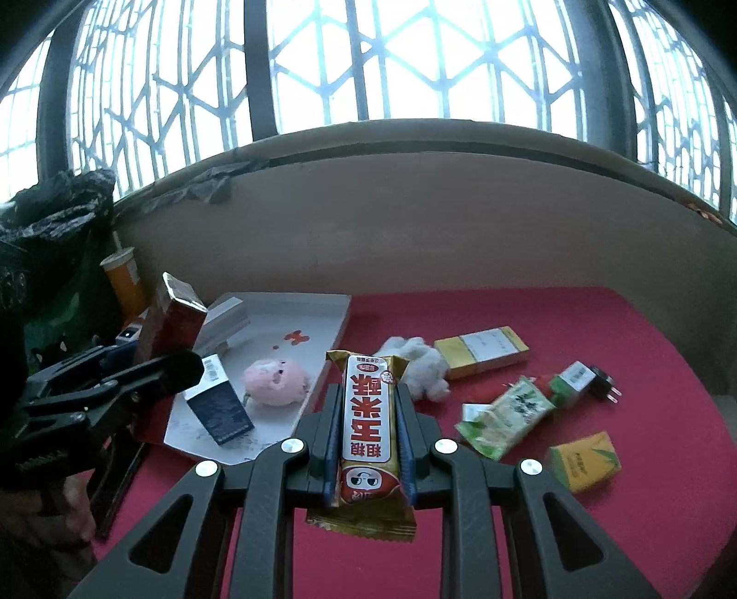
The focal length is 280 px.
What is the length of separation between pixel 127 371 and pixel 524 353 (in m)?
0.394

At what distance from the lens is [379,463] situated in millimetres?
87

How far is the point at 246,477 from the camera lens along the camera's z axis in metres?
0.069

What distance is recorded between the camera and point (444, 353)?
340mm

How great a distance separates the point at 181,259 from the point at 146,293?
0.424 feet

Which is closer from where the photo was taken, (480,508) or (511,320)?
(480,508)

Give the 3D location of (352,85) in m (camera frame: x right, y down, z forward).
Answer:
(-0.025, -0.501, 0.458)

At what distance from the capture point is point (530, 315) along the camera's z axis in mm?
420

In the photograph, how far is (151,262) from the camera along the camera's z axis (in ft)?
1.687

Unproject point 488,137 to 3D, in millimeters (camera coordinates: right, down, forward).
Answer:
(222, -324, 397)

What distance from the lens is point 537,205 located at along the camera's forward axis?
410 mm

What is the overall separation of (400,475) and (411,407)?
0.027 metres

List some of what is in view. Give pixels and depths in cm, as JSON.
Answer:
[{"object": "snack bar", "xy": [369, 424], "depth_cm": 9.9}]

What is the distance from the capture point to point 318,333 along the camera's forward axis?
0.435 m

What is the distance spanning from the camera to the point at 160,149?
1.862ft

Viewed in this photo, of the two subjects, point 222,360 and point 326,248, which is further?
point 326,248

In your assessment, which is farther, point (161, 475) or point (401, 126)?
point (401, 126)

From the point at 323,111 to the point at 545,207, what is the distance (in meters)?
0.528
